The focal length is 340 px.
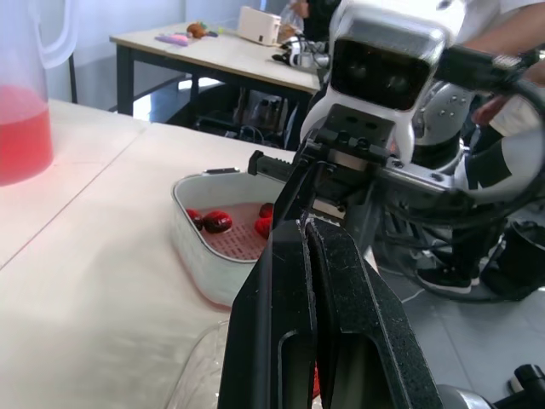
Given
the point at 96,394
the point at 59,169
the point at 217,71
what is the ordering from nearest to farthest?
the point at 96,394, the point at 59,169, the point at 217,71

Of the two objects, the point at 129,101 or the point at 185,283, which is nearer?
the point at 185,283

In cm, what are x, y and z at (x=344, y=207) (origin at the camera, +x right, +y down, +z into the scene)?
(3.4, 0.0, 16.0)

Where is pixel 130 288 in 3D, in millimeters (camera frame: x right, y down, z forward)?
(-143, 81, 333)

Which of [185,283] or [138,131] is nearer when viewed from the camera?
[185,283]

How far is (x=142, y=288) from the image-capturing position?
0.336 meters

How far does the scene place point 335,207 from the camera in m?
0.162

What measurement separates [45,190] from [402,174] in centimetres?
45.5

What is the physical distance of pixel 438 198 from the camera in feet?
0.517

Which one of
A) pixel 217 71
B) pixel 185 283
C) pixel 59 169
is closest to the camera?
pixel 185 283

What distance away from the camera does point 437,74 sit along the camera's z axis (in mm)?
144

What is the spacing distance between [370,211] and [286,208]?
0.132 feet

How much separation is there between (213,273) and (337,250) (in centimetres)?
23.9

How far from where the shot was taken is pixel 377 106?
0.499 ft

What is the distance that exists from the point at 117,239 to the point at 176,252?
73 millimetres

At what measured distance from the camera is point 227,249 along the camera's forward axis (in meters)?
0.370

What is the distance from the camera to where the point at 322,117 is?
0.552ft

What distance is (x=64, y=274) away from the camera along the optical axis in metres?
0.332

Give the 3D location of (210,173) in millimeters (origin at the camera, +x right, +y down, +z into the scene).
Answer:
(-71, -38, 379)

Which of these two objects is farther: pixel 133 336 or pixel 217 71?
pixel 217 71

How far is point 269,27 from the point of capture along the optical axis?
57.73 inches

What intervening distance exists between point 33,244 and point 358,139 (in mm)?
366
